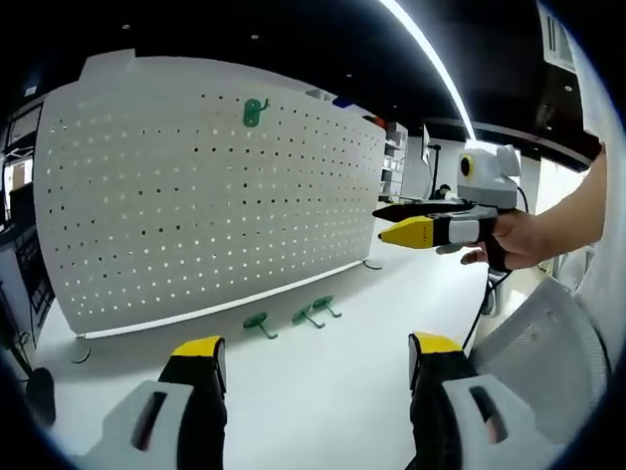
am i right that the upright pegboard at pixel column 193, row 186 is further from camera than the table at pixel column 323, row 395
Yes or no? Yes
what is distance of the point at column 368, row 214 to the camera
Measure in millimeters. The camera is 537 mm from the point at column 368, row 214.
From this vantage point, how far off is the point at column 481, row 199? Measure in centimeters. About 17.1 cm from the camera.
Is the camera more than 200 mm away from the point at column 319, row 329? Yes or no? Yes
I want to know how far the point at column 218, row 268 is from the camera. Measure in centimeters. The camera is 30.4 cm from the point at column 218, row 268.
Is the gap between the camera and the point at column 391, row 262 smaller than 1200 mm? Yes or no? Yes
